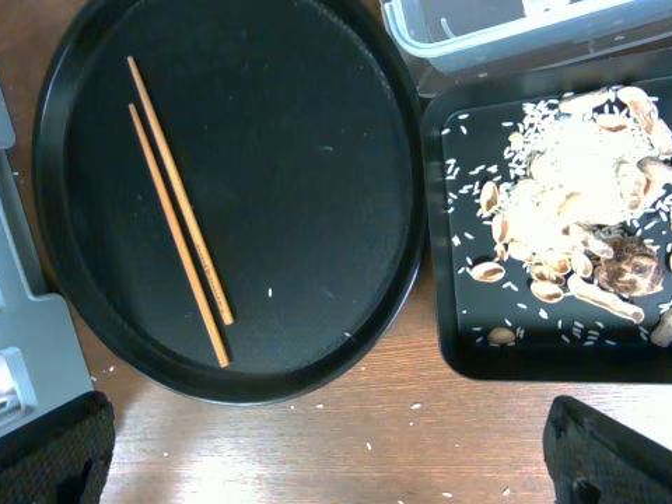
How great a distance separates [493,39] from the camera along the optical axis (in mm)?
244

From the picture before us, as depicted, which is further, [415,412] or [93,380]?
[93,380]

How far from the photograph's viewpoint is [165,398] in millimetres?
436

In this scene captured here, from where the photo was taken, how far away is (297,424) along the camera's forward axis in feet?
1.291

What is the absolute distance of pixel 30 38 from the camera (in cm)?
41.9

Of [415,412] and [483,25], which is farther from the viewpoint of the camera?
[415,412]

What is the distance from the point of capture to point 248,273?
0.380m

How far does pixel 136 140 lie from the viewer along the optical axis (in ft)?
1.294

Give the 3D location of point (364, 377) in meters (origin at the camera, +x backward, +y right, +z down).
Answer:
(-0.367, 0.023, 0.101)

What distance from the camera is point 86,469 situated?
0.084 metres

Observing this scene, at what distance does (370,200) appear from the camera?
33.9 cm

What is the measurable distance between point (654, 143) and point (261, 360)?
0.324 m

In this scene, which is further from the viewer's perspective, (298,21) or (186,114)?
(186,114)

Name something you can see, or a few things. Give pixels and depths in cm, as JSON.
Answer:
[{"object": "chopsticks", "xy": [172, 221], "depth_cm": 39.3}, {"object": "round black tray", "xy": [303, 167], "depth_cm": 35.0}]

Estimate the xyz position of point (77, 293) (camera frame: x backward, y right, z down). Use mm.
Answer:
(-432, -250, 40)

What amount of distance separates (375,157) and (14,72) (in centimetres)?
36.9

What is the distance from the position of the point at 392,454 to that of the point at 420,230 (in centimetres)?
18.6

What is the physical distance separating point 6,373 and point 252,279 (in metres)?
0.245
